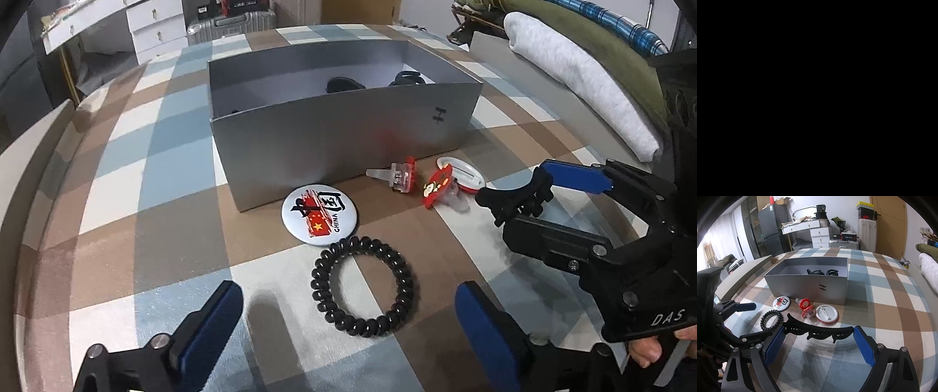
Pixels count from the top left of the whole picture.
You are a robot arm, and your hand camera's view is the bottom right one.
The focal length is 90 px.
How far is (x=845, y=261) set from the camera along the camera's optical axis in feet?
0.67

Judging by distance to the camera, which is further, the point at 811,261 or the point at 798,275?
the point at 811,261

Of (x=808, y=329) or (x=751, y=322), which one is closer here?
(x=808, y=329)

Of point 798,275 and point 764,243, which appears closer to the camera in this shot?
point 798,275

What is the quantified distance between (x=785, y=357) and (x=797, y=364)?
0.02m

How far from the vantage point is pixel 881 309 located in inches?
6.28

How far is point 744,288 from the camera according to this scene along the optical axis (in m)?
0.28

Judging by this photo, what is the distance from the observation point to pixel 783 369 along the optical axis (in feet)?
0.34

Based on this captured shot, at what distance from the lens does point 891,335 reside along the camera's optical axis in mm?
119

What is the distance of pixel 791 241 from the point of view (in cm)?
174.9

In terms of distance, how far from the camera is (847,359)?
4.29 inches

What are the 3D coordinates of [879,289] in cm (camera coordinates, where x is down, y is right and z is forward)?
(-3.0, 15.3, 20.3)

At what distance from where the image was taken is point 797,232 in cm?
173.9

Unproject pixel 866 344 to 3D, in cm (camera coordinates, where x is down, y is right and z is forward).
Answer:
(4.1, 4.4, 7.3)

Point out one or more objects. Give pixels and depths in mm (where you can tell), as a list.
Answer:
- white China badge (781, 303): 192 mm
- black coil bracelet (771, 320)
- fridge (770, 226)
- face-down white badge (827, 314): 161 mm
- grey open box (808, 286): 169 mm
- white desk (802, 227): 1281 mm

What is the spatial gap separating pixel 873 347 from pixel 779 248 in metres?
2.22

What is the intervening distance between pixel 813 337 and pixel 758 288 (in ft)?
0.90

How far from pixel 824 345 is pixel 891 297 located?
190mm
